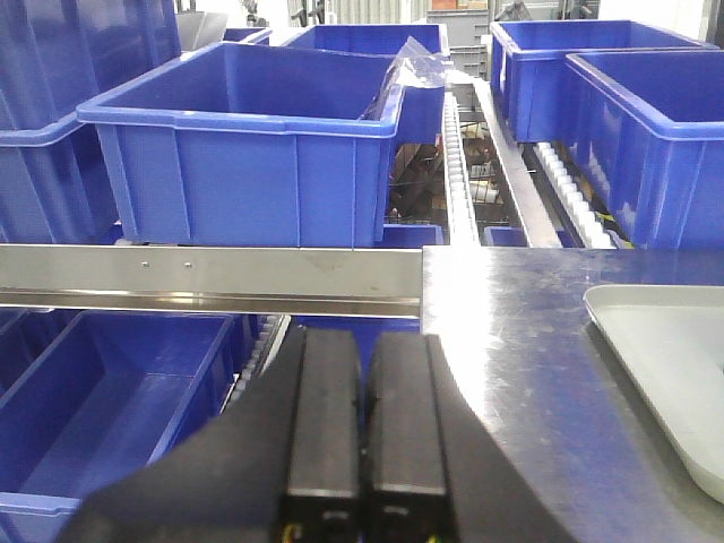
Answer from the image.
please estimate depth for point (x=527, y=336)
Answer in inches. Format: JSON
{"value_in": 17.2}
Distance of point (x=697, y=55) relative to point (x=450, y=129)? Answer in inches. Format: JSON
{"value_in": 16.9}
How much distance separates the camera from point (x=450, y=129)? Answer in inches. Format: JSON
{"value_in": 45.0}
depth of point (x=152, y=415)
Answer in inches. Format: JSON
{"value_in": 43.9}
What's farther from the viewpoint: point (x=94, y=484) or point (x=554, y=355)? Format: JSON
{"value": "point (x=94, y=484)"}
